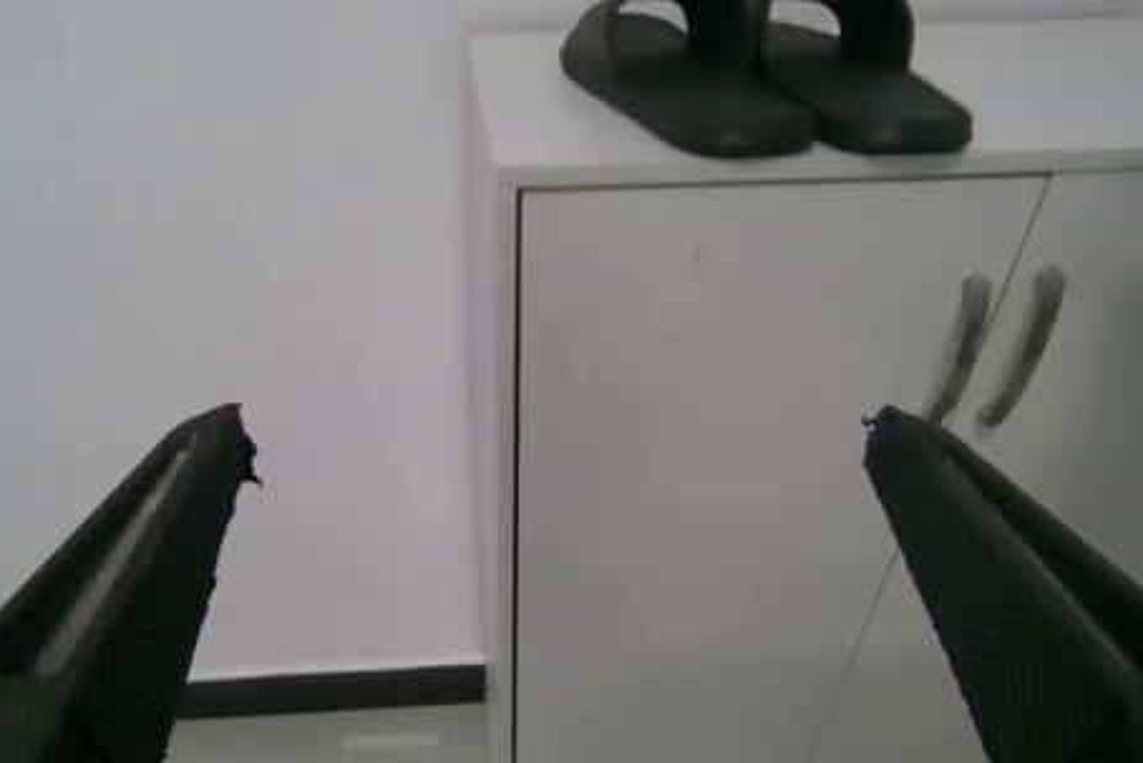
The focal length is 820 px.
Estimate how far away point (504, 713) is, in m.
0.641
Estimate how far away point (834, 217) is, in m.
0.406
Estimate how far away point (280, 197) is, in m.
0.677
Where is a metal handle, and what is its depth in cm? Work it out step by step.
Location: (1048, 280)
Endpoints: (993, 427), (1058, 271)
Size in the image = sqrt((1058 - 993)**2 + (427 - 271)**2) = 169 px
Real size ~ 9.8 cm
Depth = focal length * real size / size in the image = 820 * 9.8 / 169 = 47.6 cm
